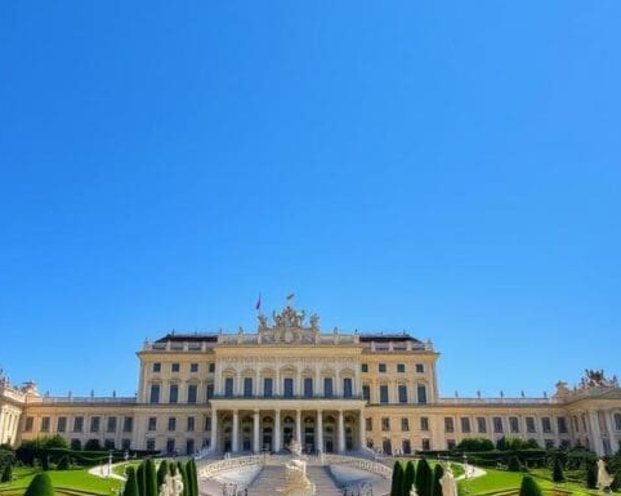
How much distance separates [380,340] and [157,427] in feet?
97.9

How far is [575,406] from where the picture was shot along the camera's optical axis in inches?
2850

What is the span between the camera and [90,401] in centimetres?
7295

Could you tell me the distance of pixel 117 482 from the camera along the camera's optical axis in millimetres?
39885

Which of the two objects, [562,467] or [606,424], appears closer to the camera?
[562,467]

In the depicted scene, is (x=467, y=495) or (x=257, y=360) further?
(x=257, y=360)

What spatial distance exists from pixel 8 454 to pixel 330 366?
32.9 m

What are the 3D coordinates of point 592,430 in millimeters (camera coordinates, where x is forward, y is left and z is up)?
(68827, -30697, -20283)

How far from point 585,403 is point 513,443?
11642 mm

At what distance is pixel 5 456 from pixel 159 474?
2701cm

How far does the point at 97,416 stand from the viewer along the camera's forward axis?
2864 inches

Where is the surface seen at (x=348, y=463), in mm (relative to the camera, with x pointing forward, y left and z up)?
(50703, -3063, -17899)

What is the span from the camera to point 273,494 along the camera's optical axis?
4175cm

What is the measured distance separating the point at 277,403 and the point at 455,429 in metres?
22.8

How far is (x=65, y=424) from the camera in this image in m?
72.7

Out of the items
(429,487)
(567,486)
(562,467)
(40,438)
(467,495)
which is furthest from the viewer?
(40,438)

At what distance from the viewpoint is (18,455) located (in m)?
58.2

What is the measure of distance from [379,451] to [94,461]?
31.8m

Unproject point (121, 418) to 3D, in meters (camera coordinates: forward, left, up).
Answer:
(72.52, 22.70, -20.67)

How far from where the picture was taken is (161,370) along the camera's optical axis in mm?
72852

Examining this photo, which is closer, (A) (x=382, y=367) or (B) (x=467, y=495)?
(B) (x=467, y=495)

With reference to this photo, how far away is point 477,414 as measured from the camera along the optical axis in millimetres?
73576

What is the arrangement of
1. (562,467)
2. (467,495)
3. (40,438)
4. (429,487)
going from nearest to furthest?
(429,487)
(467,495)
(562,467)
(40,438)
